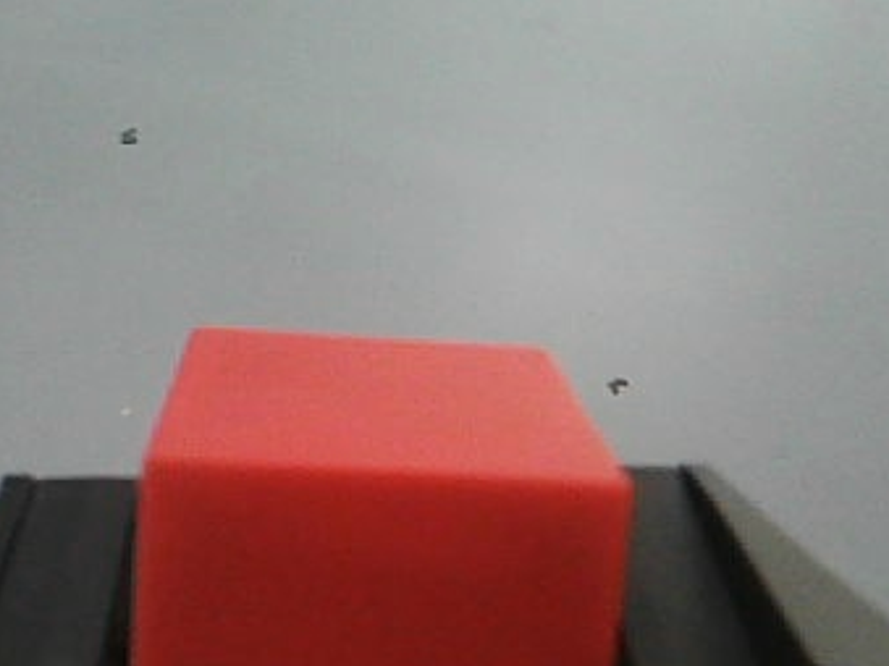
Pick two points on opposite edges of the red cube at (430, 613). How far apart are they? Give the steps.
True span ≈ 3.8 cm
Edges: (137, 601), (617, 622)
Apparent span = √((617 - 137)² + (622 - 601)²) = 480 px
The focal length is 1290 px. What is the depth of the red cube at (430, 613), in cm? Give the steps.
Depth = focal length · true span / apparent span = 1290 · 3.8 / 480 = 10.2 cm
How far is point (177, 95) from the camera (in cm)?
179.4
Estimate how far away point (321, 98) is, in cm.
176.3
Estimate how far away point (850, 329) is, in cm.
139.9
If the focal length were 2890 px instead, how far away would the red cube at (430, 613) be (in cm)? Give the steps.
Depth = focal length · true span / apparent span = 2890 · 3.8 / 480 = 22.9 cm
